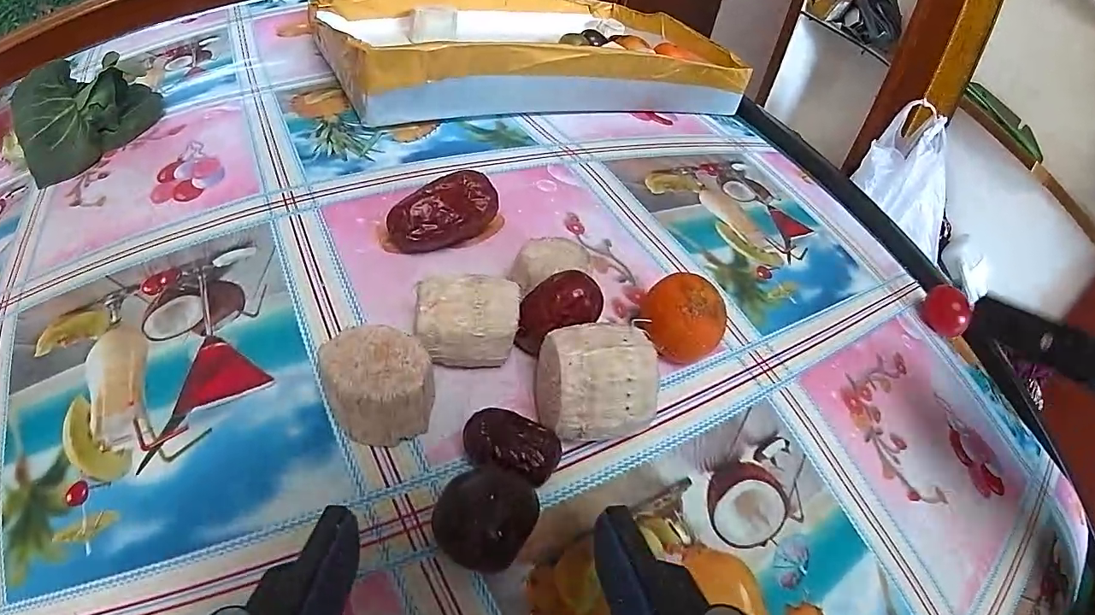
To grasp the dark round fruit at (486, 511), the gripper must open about 2.3 cm.
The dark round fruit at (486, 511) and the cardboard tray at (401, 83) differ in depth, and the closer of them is the dark round fruit.
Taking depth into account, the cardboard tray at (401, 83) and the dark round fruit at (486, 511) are 21.5 cm apart.
